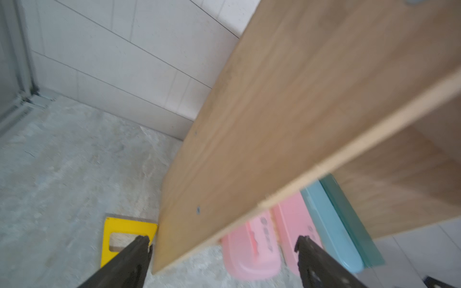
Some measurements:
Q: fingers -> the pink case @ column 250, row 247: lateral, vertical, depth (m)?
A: right by 0.030; down by 0.083; forward by 0.053
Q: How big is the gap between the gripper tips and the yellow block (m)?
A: 0.305
